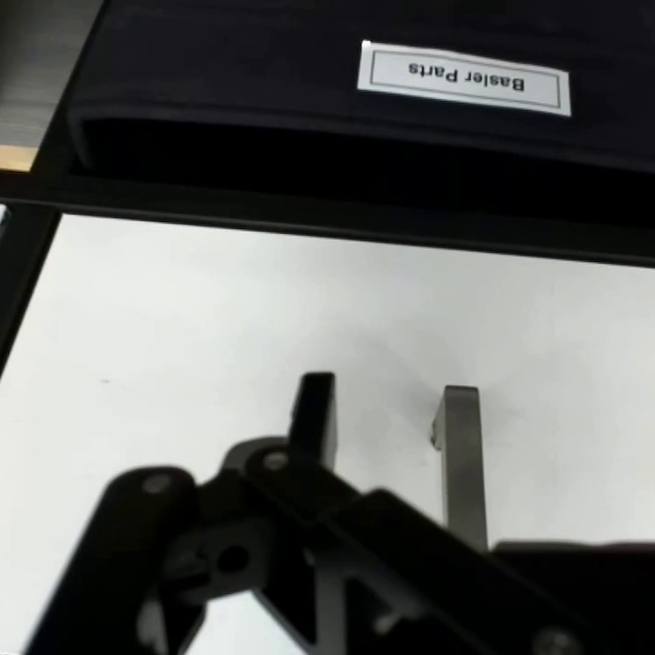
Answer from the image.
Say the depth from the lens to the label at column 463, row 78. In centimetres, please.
The depth is 28.2 centimetres.
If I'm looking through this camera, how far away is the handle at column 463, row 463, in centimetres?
Its depth is about 20.7 centimetres.
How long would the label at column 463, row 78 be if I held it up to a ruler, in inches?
It's about 3.6 inches long.
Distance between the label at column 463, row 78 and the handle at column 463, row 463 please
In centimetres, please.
Looks like 16.6 centimetres.
